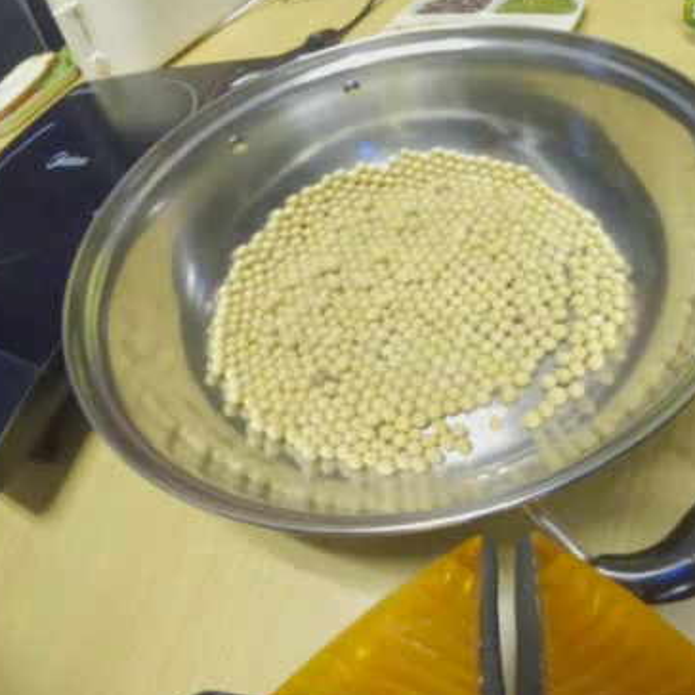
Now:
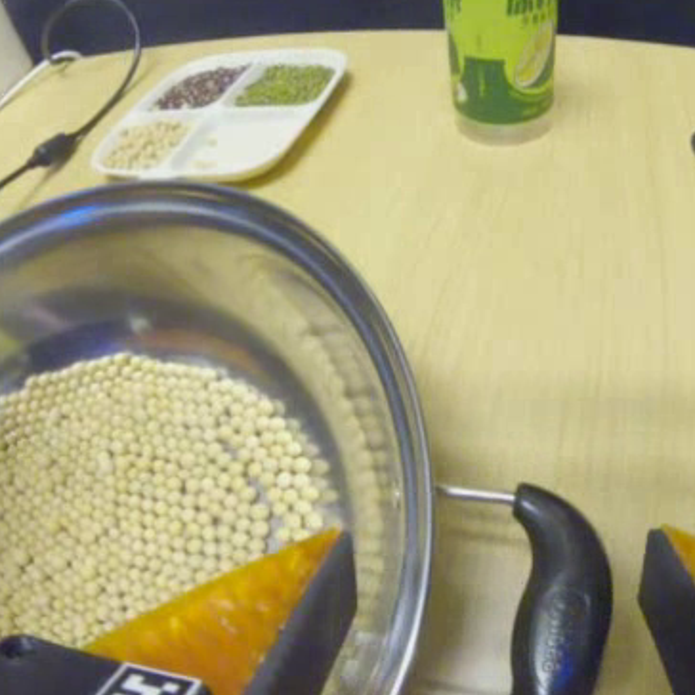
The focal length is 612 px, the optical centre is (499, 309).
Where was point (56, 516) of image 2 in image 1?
[405, 264]
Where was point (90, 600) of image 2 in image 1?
[450, 320]
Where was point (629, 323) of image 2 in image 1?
out of view
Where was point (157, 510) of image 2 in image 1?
[517, 251]
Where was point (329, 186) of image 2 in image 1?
hidden
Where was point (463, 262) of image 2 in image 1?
out of view
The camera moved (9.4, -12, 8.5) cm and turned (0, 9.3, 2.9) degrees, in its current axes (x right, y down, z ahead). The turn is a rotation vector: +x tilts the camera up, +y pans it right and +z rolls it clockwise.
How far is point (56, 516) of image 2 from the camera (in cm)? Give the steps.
Match in image 1: (405, 264)
Lens distortion: too large to triangulate
Depth by eye: about 19.5 cm
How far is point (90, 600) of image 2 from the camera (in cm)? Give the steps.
Match in image 1: (450, 320)
Lens distortion: too large to triangulate
Depth by eye: about 17.2 cm
